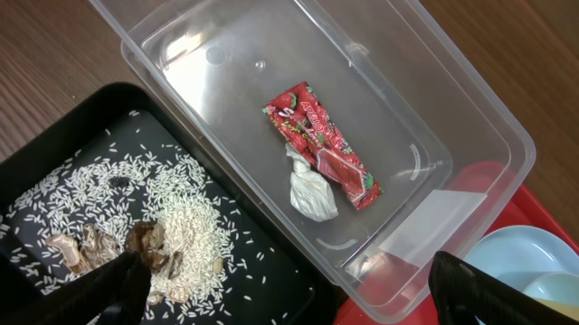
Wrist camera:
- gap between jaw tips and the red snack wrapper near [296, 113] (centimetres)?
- 20.3 cm
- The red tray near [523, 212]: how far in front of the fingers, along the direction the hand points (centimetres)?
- 20.8 cm
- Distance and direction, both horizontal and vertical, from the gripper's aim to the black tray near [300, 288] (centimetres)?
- 1.0 cm right, 16.0 cm down
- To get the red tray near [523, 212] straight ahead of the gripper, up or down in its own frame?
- Down
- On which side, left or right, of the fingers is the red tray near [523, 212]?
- Right
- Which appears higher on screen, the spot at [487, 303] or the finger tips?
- The finger tips
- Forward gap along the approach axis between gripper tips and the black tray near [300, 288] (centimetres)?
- 12.8 cm
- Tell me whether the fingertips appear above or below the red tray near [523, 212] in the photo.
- Below
